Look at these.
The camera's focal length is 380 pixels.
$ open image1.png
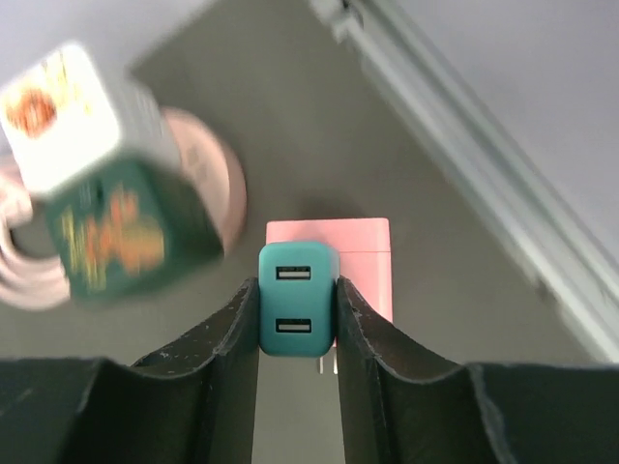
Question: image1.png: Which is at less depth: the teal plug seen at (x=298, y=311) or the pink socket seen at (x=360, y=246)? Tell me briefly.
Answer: The teal plug, I think.

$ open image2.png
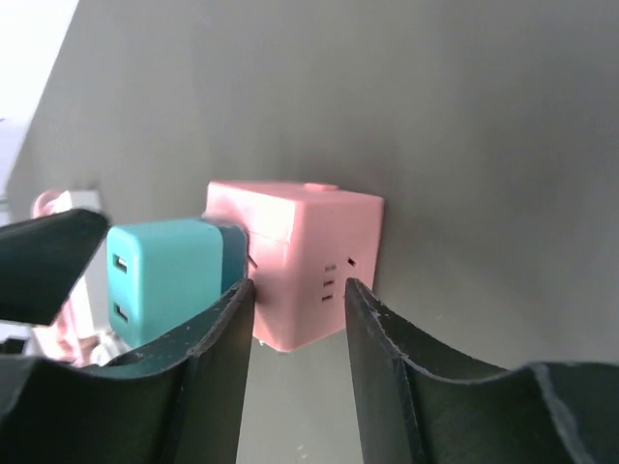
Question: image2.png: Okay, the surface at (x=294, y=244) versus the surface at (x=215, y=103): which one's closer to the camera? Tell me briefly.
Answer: The closer one is the surface at (x=294, y=244).

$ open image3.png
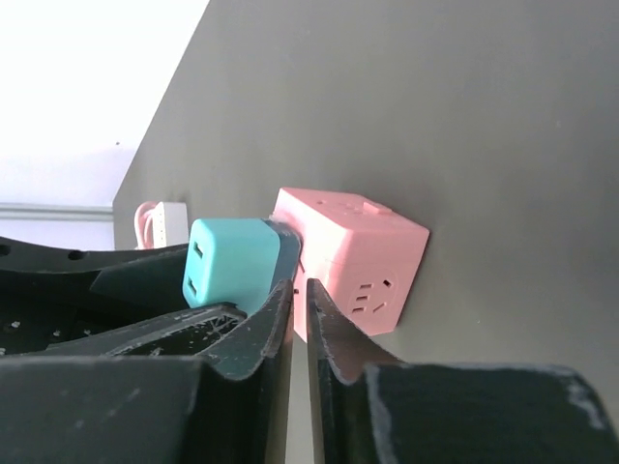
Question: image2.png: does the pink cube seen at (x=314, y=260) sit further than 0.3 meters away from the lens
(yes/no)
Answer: No.

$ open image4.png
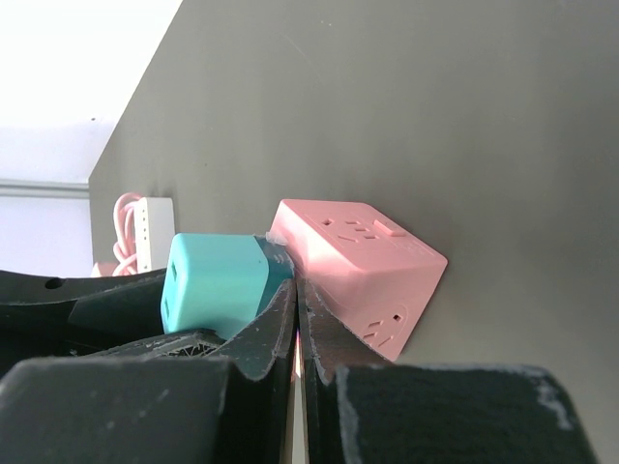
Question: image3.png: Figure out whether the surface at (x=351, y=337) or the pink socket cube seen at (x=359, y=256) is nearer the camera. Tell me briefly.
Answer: The surface at (x=351, y=337) is nearer.

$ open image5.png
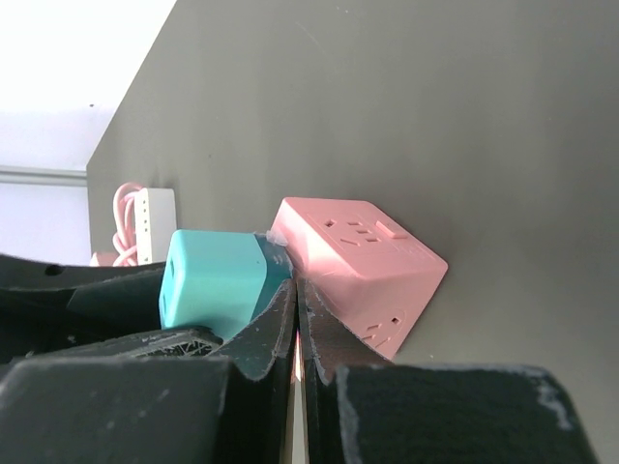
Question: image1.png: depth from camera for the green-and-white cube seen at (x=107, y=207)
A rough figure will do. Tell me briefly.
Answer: About 0.17 meters.

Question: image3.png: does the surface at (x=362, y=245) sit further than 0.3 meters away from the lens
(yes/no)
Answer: No.

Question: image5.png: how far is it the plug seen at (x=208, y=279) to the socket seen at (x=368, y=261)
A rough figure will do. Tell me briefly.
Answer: I'd say 0.06 meters.

